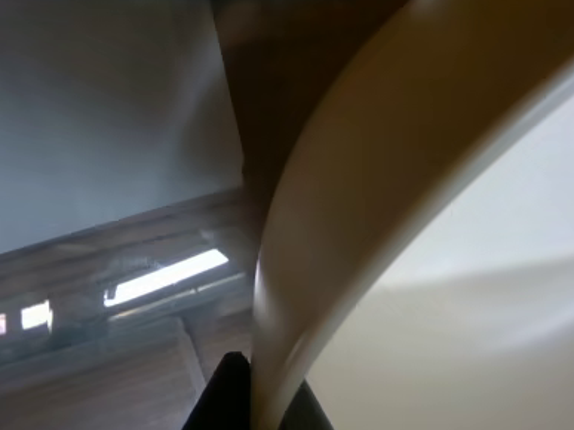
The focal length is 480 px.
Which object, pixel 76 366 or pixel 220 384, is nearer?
pixel 220 384

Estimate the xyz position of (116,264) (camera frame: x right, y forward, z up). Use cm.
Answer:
(-4.6, 12.7, -1.3)

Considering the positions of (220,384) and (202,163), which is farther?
(202,163)

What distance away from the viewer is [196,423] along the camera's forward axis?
66 mm

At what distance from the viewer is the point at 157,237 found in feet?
0.412

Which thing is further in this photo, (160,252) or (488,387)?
(488,387)

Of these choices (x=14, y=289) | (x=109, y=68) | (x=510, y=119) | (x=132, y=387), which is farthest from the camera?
(x=132, y=387)

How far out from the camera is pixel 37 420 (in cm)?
14.9

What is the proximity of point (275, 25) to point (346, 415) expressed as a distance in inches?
4.44

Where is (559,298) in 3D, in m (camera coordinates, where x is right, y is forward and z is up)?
(0.097, 0.175, -0.030)

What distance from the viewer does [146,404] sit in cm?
15.9

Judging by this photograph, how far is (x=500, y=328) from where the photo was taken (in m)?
0.172

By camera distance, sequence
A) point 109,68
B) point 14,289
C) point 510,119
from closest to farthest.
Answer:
1. point 510,119
2. point 109,68
3. point 14,289

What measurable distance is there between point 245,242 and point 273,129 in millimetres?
34

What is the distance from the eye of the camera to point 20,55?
0.305ft

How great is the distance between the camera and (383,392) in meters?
0.155

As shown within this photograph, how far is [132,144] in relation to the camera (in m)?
0.110

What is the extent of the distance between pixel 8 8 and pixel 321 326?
0.271 ft

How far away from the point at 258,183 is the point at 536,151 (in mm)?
83

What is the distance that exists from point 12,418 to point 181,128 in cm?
10.9

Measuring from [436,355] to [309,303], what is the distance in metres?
0.108

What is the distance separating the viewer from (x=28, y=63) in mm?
94

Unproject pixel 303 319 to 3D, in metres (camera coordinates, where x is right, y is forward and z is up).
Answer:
(0.002, 0.073, -0.016)
